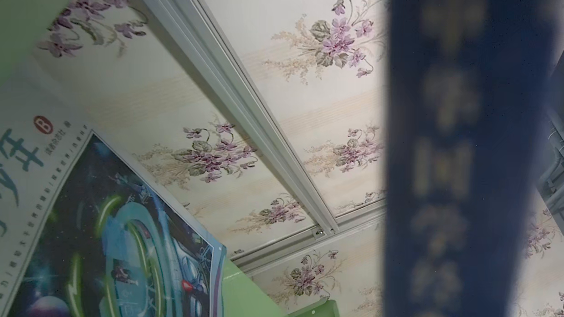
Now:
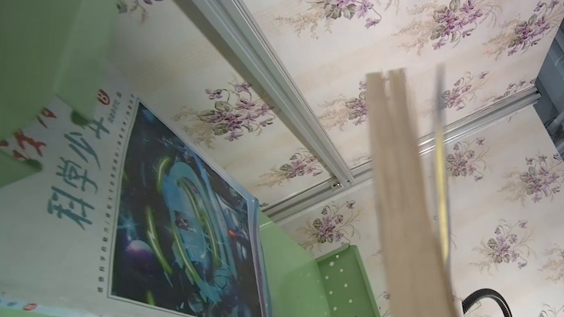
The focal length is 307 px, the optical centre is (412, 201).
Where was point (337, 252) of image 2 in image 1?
[313, 307]
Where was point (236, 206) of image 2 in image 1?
[197, 254]
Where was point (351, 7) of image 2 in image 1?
[343, 56]
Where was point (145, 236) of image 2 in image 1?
[63, 291]
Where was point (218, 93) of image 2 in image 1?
[198, 132]
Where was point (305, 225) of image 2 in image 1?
[281, 275]
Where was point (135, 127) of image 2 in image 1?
[81, 161]
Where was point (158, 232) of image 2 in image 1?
[84, 286]
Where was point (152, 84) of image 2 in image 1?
[124, 119]
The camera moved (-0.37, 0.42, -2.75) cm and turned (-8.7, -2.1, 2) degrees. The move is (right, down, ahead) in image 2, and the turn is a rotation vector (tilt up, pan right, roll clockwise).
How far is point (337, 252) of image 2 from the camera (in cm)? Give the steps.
Same point in image 1: (313, 307)
Lens distortion: small, but non-square pixels can throw off triangulation
Estimated depth ≈ 61.4 cm
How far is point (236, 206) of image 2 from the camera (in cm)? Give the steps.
Same point in image 1: (197, 254)
Lens distortion: small
Without the rotation = (197, 254) rotated by (8.7, 2.1, -2) degrees = (218, 213)
Shift in x = 218 - 236 = -18 px
Pixels from centre = 218 - 412 = -194 px
Depth = (focal length × move right - pixels from centre × move ahead) / shift = (307 × (-0.37) - (-194) × (-2.75)) / (-18) = (-113.59 - 533.5) / (-18) = -647.09 / (-18) = 35.9 cm
